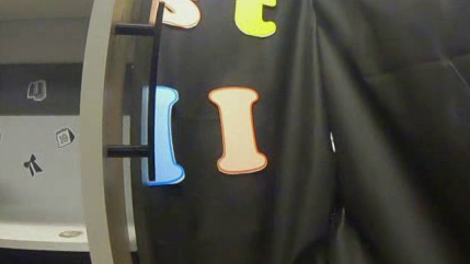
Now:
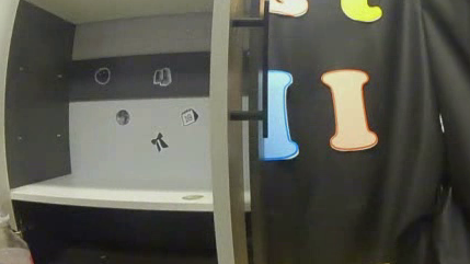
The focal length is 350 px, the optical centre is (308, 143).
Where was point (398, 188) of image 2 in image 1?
[290, 212]
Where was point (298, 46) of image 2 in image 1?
[187, 61]
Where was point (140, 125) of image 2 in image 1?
[12, 145]
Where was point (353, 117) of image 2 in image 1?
[241, 138]
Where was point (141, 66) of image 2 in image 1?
[16, 76]
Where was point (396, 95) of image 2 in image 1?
[286, 115]
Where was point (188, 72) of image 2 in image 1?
[64, 86]
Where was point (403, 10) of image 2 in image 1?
[298, 26]
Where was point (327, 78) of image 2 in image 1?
[214, 96]
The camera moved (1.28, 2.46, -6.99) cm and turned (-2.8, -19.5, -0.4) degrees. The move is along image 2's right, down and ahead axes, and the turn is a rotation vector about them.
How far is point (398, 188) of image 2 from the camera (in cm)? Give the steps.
Same point in image 1: (290, 212)
Lens distortion: too large to triangulate
Estimated depth ≈ 119.3 cm
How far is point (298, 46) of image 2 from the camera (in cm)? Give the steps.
Same point in image 1: (187, 61)
Lens distortion: too large to triangulate
Estimated depth ≈ 117.0 cm
